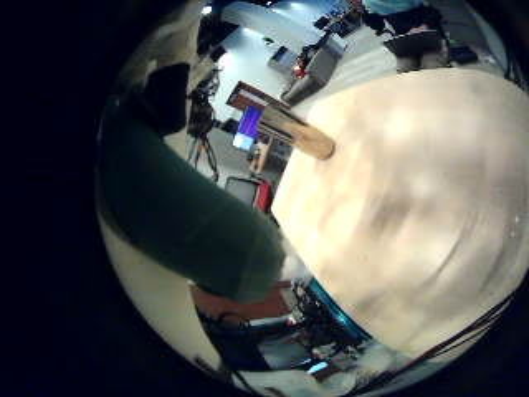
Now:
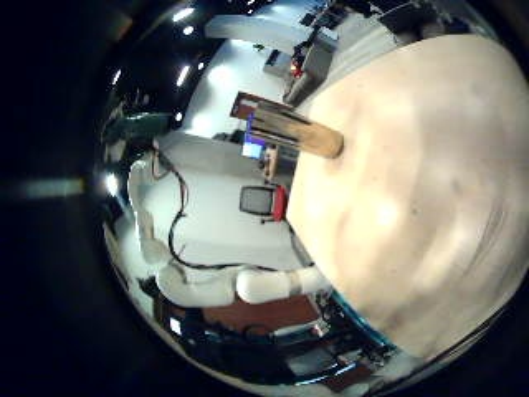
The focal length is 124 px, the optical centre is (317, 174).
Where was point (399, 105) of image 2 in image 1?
[389, 123]
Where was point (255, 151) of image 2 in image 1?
[246, 143]
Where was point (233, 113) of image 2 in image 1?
[230, 101]
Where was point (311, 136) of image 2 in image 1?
[306, 137]
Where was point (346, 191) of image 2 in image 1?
[332, 192]
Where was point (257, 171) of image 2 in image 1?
[245, 163]
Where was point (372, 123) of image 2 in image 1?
[364, 135]
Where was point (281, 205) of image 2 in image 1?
[266, 199]
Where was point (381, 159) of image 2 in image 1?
[366, 167]
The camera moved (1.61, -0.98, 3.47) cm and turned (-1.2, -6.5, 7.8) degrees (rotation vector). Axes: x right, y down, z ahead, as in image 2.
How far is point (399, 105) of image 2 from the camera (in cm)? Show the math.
Match in image 1: (389, 123)
Lens distortion: too large to triangulate
Estimated depth ≈ 24.0 cm
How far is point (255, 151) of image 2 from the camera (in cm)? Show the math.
Match in image 1: (246, 143)
Lens distortion: too large to triangulate
Estimated depth ≈ 189.2 cm
